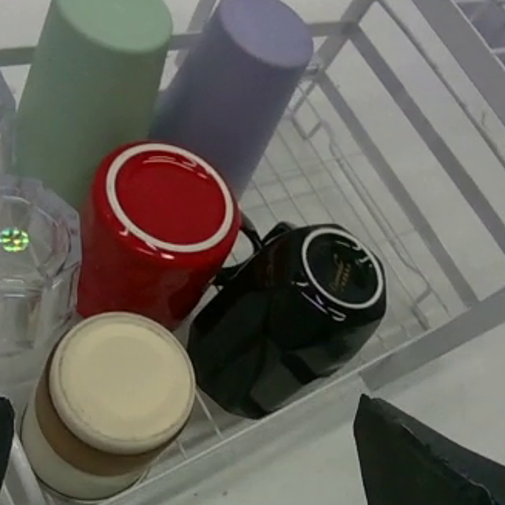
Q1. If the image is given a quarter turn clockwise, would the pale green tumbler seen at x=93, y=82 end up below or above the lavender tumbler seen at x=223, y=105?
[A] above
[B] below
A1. A

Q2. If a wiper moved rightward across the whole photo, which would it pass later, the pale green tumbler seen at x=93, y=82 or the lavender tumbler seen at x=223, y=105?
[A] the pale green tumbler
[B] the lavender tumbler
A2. B

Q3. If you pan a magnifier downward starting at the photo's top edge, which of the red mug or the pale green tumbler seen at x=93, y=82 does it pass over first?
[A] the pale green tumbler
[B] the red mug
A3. A

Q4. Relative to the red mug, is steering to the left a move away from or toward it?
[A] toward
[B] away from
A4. A

